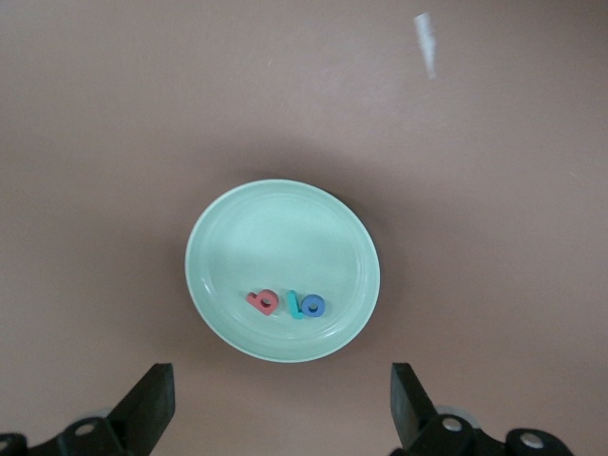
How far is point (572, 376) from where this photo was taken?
0.400 metres

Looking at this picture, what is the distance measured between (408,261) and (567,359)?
0.681 feet

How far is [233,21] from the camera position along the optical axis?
330mm

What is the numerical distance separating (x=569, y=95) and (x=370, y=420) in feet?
1.304

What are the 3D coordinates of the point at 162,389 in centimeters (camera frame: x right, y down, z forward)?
(-5.5, 5.9, 13.8)

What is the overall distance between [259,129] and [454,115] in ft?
0.597

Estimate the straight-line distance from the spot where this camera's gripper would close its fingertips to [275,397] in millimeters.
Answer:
311

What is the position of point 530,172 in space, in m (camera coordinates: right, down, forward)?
(0.211, -0.056, 0.344)

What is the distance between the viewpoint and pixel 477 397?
1.371 feet

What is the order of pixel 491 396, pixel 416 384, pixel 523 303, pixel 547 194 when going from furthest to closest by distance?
pixel 491 396, pixel 523 303, pixel 547 194, pixel 416 384

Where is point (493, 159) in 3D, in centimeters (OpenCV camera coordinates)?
(17.5, -6.9, 34.4)

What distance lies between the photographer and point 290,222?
37.3 centimetres

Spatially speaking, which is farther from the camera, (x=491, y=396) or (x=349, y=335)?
(x=491, y=396)

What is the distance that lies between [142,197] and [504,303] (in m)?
0.397

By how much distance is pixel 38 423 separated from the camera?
0.486m

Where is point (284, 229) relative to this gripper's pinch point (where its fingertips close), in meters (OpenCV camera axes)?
(-0.013, -0.065, 0.212)

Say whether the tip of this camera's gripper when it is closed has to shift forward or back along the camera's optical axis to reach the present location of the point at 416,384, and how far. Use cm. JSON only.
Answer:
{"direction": "back", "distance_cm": 3.4}

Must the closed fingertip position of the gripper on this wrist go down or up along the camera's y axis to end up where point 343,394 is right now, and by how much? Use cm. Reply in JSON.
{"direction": "down", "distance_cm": 12.9}

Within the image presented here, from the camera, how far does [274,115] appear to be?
350 millimetres

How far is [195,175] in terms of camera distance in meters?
0.374

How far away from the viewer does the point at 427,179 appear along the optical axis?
1.162 ft

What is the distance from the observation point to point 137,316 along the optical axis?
0.427 m

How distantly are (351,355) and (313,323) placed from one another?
0.202ft

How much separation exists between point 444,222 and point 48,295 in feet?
1.486

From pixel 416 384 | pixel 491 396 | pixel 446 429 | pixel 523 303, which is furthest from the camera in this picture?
pixel 491 396

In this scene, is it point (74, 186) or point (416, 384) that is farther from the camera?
point (74, 186)

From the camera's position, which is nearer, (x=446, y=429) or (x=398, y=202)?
(x=446, y=429)
